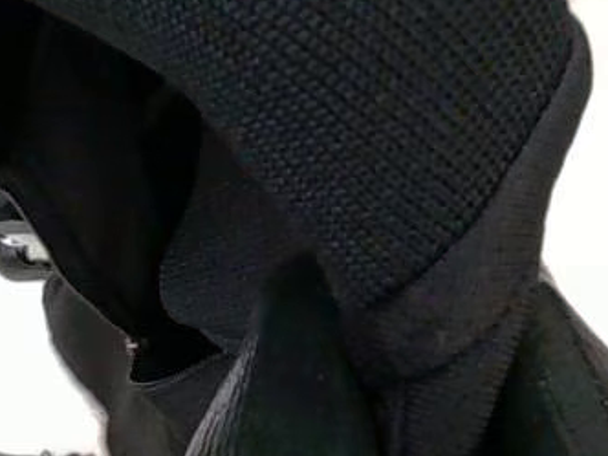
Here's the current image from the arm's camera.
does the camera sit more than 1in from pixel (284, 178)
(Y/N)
Y
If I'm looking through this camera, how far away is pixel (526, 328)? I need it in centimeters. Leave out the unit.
6.3
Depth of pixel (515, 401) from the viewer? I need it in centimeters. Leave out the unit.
6.0
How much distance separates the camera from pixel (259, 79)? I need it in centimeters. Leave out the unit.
5.9
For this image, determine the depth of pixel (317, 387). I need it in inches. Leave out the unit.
2.4
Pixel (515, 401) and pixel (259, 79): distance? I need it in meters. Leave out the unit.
0.033
